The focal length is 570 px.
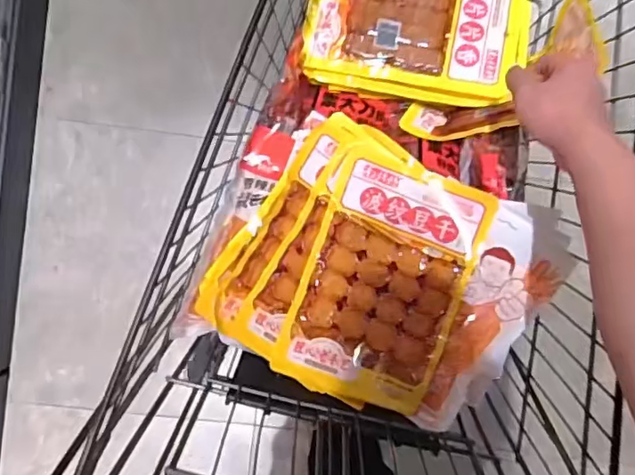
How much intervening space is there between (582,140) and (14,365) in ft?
3.913

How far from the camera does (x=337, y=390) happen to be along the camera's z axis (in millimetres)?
582

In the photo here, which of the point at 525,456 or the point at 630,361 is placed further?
the point at 525,456

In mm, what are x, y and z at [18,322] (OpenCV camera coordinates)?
(-629, 179, 1199)

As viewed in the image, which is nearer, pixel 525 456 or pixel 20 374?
pixel 525 456

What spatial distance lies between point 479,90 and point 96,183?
856 mm

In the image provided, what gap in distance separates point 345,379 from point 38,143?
3.080ft

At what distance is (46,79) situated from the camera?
121.0 centimetres

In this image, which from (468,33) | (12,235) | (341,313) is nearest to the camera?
(341,313)

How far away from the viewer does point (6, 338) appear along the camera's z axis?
46.28 inches

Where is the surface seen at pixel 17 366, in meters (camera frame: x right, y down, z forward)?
(-0.635, 0.272, 1.207)

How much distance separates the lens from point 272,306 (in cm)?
56.9

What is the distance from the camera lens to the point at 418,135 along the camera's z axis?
67.5cm

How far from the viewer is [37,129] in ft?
3.944

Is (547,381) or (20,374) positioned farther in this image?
(20,374)

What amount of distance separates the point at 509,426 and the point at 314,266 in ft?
1.001

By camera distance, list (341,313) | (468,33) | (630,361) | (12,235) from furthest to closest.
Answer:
(12,235)
(468,33)
(341,313)
(630,361)

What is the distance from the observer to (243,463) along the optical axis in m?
1.166

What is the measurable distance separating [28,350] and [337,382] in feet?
2.952

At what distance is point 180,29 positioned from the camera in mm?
1193

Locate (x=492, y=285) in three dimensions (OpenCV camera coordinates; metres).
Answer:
(0.182, 0.051, 0.591)

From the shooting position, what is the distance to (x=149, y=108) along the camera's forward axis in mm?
1193

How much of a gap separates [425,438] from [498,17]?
1.607 feet
